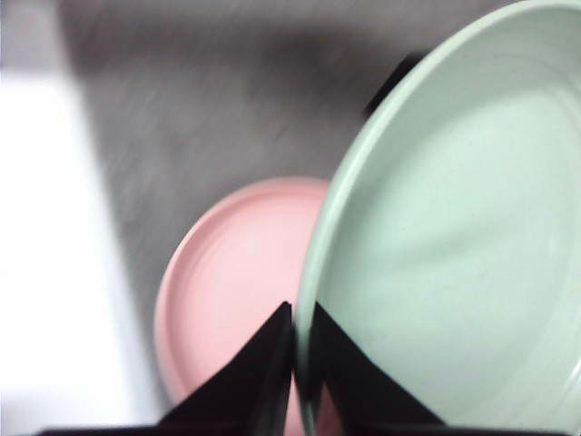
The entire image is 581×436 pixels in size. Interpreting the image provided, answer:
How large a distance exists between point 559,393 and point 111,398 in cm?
25.3

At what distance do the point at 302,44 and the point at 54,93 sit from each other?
0.753 feet

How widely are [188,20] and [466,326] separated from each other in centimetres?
35.6

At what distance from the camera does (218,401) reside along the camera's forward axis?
7.2cm

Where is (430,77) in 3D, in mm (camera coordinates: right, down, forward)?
(39, -41, 121)

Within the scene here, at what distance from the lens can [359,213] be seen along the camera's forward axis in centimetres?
13.0

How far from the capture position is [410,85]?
108mm

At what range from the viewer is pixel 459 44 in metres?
0.112

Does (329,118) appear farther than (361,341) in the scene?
Yes

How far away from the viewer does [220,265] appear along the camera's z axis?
1.002 feet

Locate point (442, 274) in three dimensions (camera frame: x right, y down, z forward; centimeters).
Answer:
(5.5, 2.2, 15.7)

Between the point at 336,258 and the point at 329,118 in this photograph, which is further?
the point at 329,118

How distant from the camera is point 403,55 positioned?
452 millimetres

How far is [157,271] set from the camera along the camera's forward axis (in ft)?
0.961

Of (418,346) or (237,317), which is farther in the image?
(237,317)

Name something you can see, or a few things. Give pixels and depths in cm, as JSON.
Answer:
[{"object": "plate", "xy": [454, 246], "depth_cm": 15.6}]

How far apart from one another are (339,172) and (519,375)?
149 millimetres

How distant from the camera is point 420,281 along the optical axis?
0.152 metres
